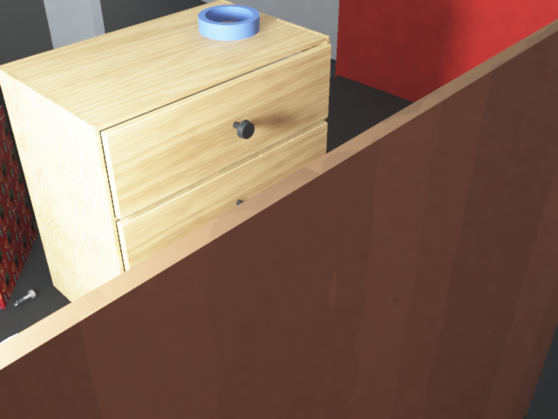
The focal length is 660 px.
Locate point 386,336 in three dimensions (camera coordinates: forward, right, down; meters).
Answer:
(0.881, 0.144, 0.170)

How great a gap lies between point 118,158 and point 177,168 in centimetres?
10.2

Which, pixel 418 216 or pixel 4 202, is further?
pixel 4 202

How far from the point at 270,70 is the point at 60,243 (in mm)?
433

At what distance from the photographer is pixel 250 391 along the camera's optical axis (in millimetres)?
664

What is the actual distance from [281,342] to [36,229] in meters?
0.81

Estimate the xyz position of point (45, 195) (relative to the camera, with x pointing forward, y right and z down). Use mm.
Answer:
(1009, -357, -21)

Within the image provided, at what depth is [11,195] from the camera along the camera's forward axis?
45.73 inches

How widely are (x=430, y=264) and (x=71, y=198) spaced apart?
1.669 ft

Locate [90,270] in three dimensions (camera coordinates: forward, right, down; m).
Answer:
(1.004, -0.288, 0.092)

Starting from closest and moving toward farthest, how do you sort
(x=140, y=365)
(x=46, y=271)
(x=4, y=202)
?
1. (x=140, y=365)
2. (x=4, y=202)
3. (x=46, y=271)

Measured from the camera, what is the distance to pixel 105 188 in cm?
83.9

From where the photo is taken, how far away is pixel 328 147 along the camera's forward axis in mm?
1574

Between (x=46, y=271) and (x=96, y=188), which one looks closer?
(x=96, y=188)

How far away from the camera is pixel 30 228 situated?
125.4 cm

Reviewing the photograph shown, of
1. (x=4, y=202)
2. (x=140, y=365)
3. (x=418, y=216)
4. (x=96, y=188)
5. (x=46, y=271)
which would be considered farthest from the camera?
(x=46, y=271)

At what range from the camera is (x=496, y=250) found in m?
1.09

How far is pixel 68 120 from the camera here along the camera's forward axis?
2.733ft

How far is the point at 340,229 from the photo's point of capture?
667mm

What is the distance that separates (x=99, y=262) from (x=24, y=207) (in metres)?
0.35

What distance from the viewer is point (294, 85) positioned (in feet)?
3.29

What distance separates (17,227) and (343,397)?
0.68 metres

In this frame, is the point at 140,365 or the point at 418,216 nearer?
the point at 140,365
